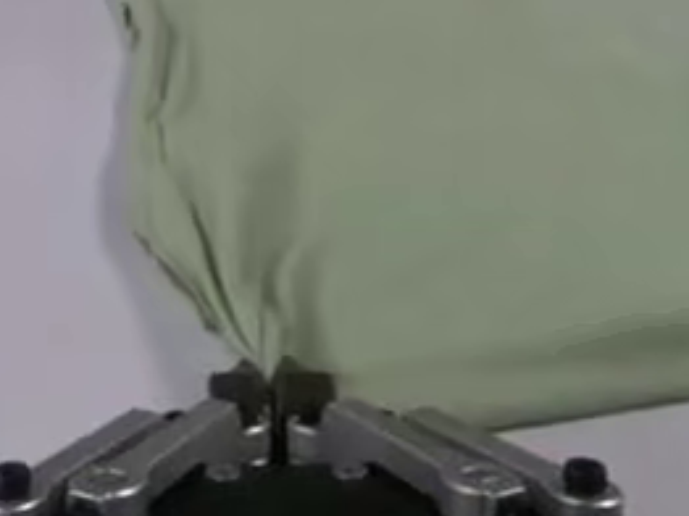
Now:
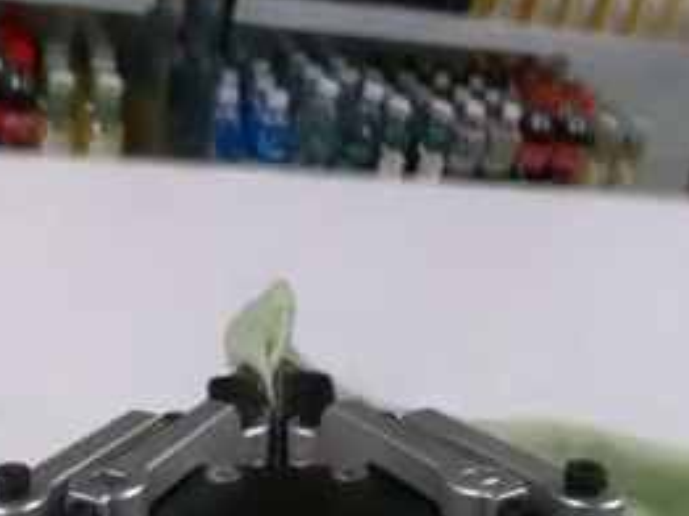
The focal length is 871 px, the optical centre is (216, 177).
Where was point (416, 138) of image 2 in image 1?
out of view
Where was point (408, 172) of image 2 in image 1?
out of view
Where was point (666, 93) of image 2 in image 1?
out of view
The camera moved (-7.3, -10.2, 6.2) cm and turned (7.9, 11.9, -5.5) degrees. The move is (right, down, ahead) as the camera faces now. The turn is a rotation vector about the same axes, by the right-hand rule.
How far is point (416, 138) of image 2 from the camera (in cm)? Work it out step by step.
In image 1: out of view, so can't triangulate
Estimated depth ≈ 148.0 cm
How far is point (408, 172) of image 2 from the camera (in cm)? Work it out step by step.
In image 1: out of view, so can't triangulate
Estimated depth ≈ 149.9 cm
